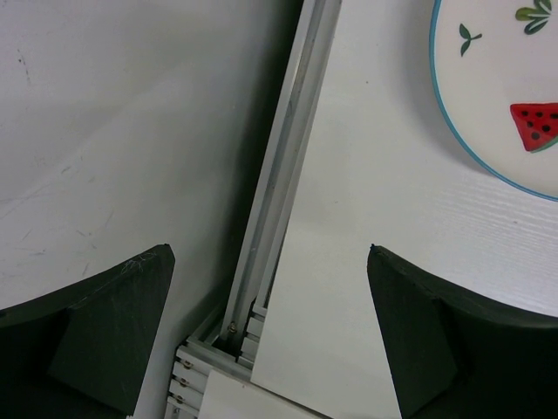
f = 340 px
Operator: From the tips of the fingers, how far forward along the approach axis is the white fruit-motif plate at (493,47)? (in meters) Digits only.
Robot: 0.147
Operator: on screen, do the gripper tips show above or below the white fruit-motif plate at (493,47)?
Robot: below
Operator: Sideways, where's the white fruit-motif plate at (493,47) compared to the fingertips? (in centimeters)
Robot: 15.0 right
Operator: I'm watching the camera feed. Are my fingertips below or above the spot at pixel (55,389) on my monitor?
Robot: above
